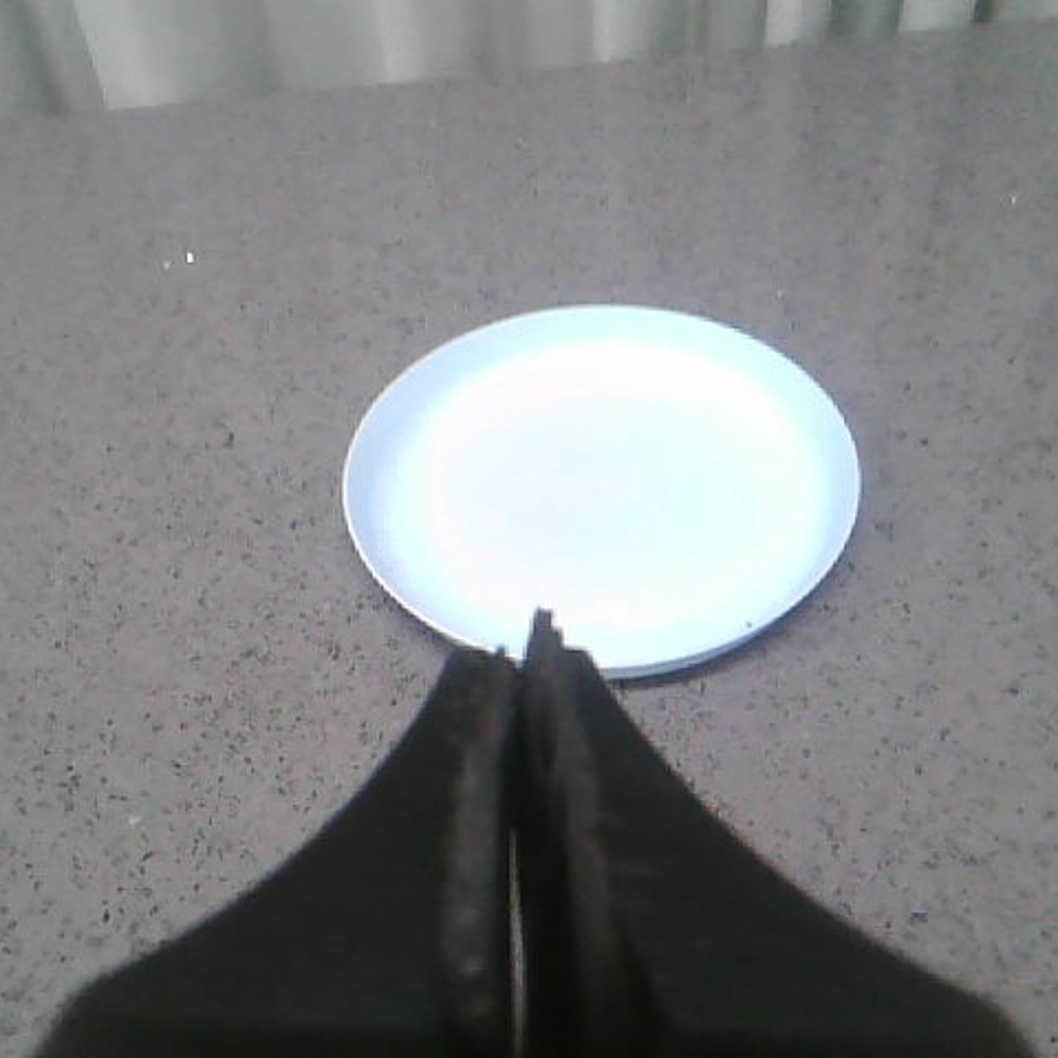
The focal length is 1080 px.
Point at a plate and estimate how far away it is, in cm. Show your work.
Location: (633, 472)
Edge pixels: (356, 432), (847, 539)
Size in pixels = √((847 - 356)² + (539 - 432)²) = 503 px
Actual size ≈ 18.2 cm
Depth = focal length × actual size / size in pixels = 1080 × 18.2 / 503 = 39.1 cm
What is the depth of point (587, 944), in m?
0.073
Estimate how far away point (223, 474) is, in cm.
42.8
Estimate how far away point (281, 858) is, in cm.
31.1
